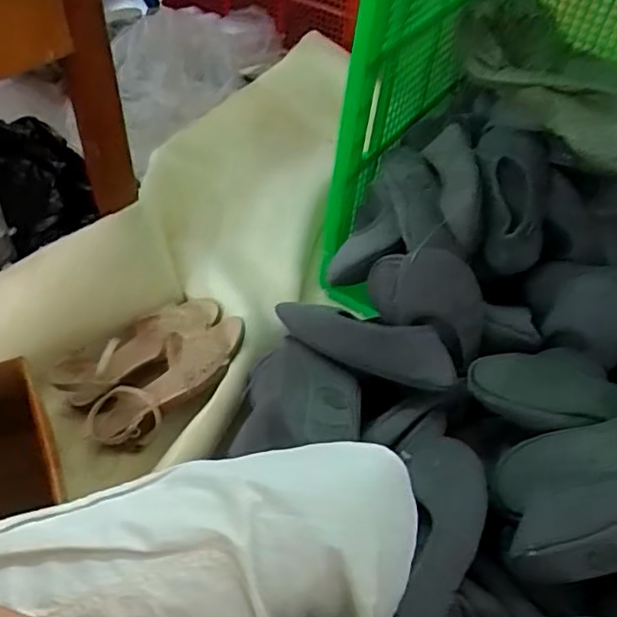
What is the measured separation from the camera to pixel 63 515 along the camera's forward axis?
368mm

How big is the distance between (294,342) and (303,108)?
2.662ft

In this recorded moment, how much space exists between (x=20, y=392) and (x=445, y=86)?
77.2 cm

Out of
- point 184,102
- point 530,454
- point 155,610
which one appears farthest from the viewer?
point 184,102

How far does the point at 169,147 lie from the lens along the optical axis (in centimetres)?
113.0

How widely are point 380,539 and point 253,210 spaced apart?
85.7 centimetres

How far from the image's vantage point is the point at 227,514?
352 millimetres

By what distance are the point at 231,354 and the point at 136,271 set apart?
185mm

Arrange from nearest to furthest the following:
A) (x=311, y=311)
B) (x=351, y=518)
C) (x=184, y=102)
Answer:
1. (x=351, y=518)
2. (x=311, y=311)
3. (x=184, y=102)

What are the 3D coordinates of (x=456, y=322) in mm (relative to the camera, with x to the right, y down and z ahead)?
(181, 17, 752)

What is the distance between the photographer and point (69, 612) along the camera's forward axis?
0.319 metres

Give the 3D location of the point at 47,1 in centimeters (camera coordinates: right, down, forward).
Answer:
(-24.7, -29.0, 58.2)

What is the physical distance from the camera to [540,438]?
66.2cm

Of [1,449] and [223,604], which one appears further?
[1,449]

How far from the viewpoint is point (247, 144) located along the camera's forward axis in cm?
123.9

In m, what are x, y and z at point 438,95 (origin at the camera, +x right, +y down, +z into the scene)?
(0.210, -0.345, 0.995)

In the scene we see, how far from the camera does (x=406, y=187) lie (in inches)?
34.39

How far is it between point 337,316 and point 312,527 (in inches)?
16.12

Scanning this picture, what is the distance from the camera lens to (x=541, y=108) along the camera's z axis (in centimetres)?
82.4

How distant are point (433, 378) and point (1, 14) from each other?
0.556 metres

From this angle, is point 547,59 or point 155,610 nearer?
point 155,610

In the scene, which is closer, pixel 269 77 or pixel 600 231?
pixel 600 231

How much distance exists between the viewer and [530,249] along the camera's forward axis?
77.0 centimetres
